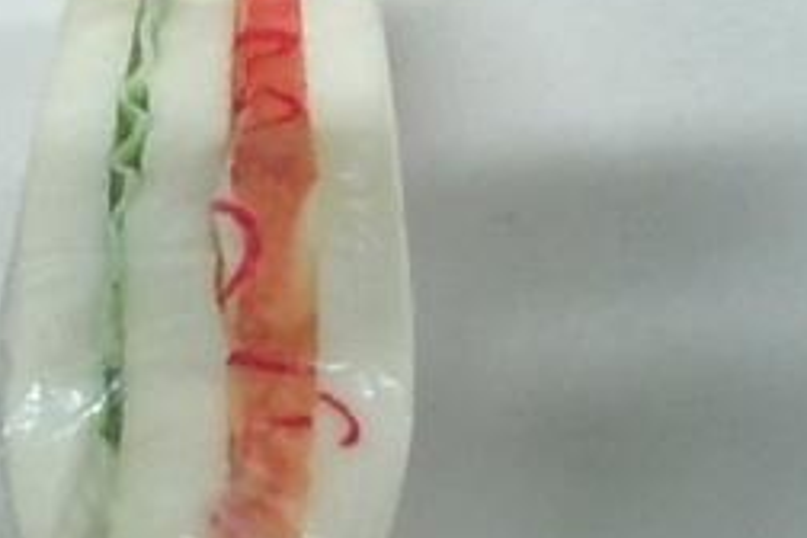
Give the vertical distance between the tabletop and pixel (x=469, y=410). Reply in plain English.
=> Relative to the tabletop, the height of pixel (x=469, y=410) is 0 mm.
